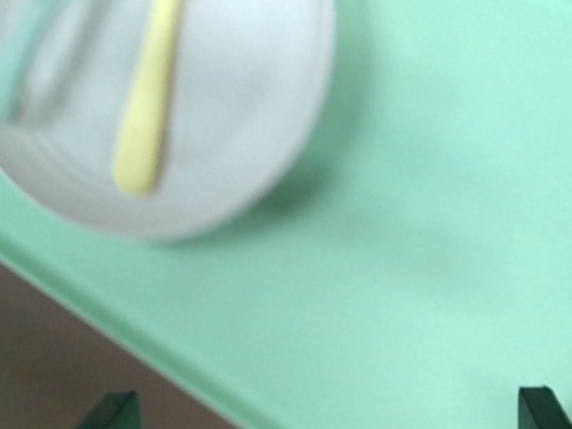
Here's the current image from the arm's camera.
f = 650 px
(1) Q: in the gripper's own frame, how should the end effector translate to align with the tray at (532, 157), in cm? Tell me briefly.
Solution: 8.5 centimeters to the right and 4.9 centimeters up.
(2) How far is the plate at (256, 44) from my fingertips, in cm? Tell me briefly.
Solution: 19.5 centimeters away.
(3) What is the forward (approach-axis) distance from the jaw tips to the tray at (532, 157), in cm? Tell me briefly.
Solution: Roughly 13.8 centimeters ahead of the tips.
